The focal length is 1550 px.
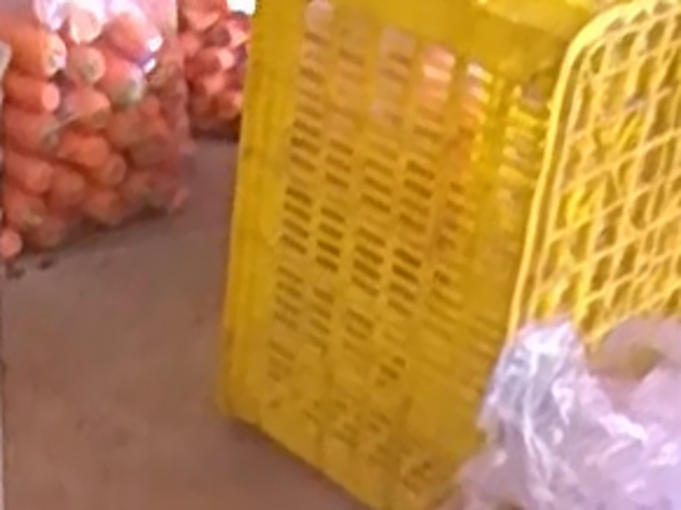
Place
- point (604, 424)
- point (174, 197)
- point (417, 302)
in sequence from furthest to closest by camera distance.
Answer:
1. point (174, 197)
2. point (417, 302)
3. point (604, 424)

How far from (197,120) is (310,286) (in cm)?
64.2

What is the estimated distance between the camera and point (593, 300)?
129.7 centimetres

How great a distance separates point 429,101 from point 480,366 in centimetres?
23.0

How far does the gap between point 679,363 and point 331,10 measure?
1.276 feet

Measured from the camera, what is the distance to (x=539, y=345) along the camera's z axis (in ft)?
3.80

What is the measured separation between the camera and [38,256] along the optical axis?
5.707 feet

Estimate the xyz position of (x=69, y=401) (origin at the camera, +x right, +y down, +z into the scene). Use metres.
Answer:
(-0.259, 0.140, 1.473)

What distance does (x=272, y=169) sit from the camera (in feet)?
4.39

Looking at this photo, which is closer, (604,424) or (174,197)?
(604,424)

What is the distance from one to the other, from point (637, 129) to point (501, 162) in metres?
0.10

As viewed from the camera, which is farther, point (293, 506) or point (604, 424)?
point (293, 506)

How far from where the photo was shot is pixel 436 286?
1.29 m

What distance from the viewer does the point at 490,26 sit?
3.922 feet

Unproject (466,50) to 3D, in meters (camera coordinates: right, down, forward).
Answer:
(0.096, -0.158, 1.213)

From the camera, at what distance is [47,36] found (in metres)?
1.58

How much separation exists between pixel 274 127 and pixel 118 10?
1.447 ft

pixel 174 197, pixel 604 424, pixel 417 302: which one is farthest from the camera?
pixel 174 197

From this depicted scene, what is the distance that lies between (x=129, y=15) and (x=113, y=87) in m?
0.08

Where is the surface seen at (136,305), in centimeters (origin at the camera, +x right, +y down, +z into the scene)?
(-23.1, 5.8, 175.8)

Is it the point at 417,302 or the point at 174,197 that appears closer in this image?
the point at 417,302

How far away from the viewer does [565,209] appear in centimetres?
119.9

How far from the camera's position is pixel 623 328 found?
132.0 centimetres
